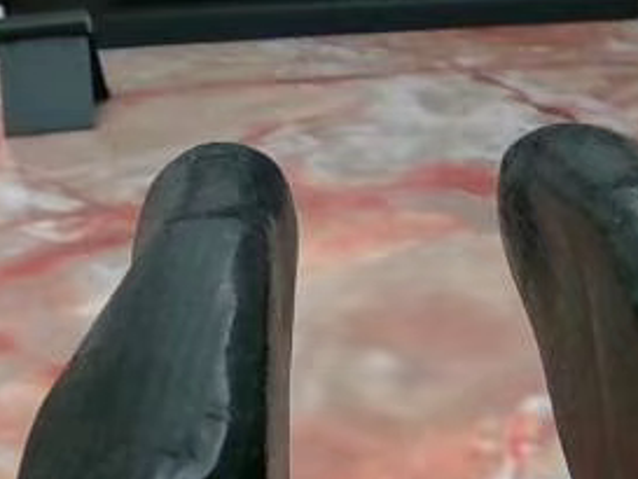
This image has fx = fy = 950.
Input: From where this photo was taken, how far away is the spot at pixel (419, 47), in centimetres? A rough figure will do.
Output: 81cm
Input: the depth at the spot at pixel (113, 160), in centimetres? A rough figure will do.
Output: 58cm
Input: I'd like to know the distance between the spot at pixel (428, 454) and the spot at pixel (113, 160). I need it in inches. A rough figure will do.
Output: 13in
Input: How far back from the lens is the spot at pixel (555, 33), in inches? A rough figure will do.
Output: 32in
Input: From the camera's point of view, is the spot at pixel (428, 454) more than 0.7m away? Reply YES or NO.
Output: NO
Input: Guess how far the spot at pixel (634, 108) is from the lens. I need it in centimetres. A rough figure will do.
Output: 62cm
